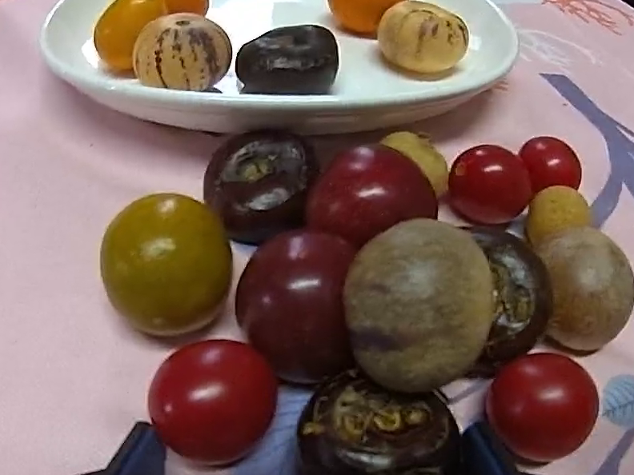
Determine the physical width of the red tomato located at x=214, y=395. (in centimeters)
2.9cm wide.

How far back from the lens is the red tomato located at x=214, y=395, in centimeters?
Around 10.6cm.

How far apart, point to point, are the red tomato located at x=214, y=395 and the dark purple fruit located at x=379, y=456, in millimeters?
Around 39mm.

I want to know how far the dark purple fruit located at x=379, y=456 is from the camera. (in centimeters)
The depth is 10.3cm.

